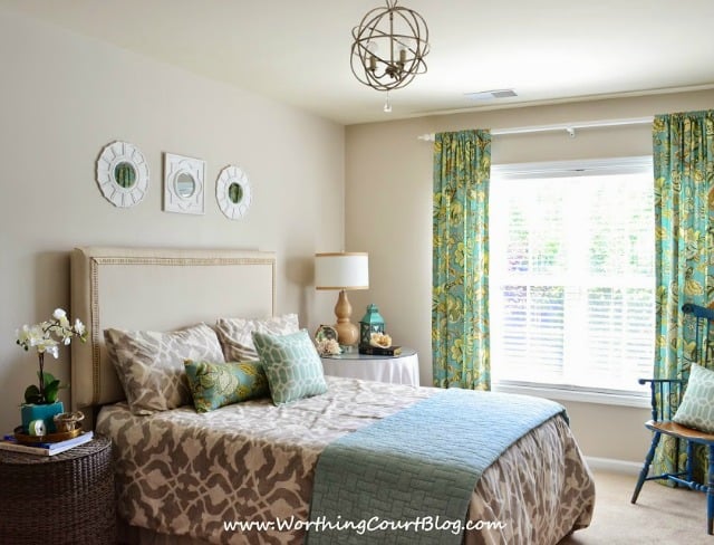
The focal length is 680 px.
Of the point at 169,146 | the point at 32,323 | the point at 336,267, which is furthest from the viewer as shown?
the point at 336,267

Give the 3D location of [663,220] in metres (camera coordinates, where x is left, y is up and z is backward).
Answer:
(-1.94, 0.33, -4.33)

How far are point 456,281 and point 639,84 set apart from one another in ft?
5.78

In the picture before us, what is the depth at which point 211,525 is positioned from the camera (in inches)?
113

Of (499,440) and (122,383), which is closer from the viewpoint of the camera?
(499,440)

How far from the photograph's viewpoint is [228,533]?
9.27 feet

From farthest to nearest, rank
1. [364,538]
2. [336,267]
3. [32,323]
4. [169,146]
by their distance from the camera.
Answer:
[336,267]
[169,146]
[32,323]
[364,538]

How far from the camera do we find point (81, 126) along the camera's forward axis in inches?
135

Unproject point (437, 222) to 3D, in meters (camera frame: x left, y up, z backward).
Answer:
(-0.59, 0.37, -5.02)

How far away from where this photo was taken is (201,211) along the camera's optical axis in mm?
4160

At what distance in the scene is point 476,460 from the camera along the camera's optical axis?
256cm

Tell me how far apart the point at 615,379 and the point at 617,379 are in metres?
0.01

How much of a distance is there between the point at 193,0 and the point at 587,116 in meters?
2.86

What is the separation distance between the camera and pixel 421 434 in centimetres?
287

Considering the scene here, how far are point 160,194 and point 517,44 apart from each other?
6.90ft

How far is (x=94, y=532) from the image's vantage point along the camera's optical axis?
2.83 metres

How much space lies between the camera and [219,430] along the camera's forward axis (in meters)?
2.99

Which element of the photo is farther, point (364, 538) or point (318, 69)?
point (318, 69)

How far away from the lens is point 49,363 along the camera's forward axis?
3303mm

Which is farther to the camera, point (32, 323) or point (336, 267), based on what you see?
point (336, 267)

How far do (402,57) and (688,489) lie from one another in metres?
3.40

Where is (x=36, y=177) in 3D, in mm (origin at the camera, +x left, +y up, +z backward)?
(1505, 448, -3205)

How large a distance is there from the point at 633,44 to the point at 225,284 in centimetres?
263
